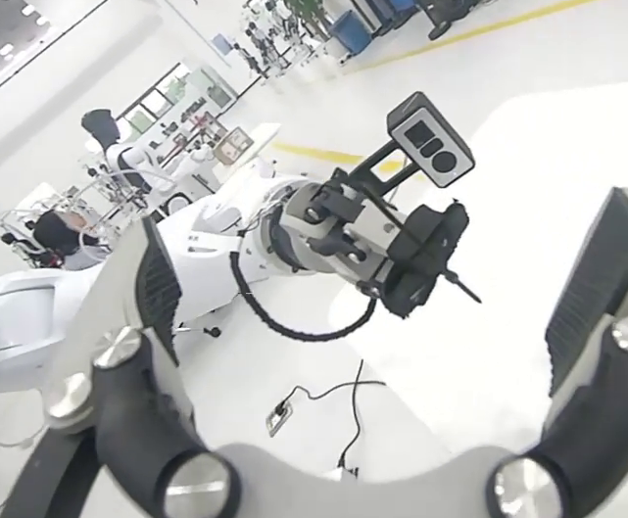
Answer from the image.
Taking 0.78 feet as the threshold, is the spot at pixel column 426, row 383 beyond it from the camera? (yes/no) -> Yes.
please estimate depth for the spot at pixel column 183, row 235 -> It's roughly 1.3 feet from the lens.
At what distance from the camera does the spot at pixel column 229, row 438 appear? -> It's 6.9 feet away.
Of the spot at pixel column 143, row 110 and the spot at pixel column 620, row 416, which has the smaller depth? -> The spot at pixel column 620, row 416 is the nearer one.
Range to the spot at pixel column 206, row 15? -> Around 20.4 feet.
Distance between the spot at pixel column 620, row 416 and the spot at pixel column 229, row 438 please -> About 7.2 feet apart.
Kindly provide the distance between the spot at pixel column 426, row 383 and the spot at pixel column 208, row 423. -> Roughly 6.5 feet in a straight line.
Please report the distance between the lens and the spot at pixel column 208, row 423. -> 7.7 feet or so.
